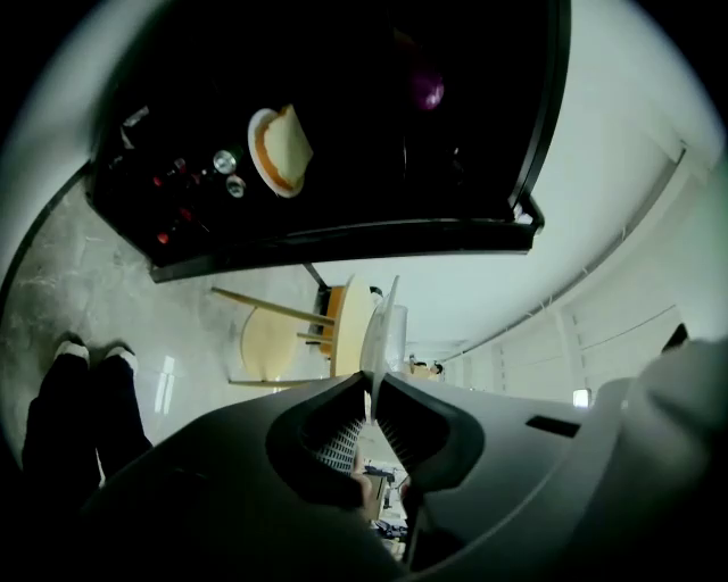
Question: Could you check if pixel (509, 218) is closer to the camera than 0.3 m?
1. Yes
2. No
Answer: 1

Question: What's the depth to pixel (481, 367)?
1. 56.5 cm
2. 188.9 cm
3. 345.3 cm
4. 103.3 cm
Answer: 3

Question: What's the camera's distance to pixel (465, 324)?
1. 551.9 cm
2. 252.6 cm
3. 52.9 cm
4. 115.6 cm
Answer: 2

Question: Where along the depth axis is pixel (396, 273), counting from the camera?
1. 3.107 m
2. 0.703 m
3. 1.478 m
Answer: 3

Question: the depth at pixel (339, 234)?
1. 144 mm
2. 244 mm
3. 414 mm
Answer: 2

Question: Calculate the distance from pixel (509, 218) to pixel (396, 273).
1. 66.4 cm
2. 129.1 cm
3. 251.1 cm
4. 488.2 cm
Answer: 2

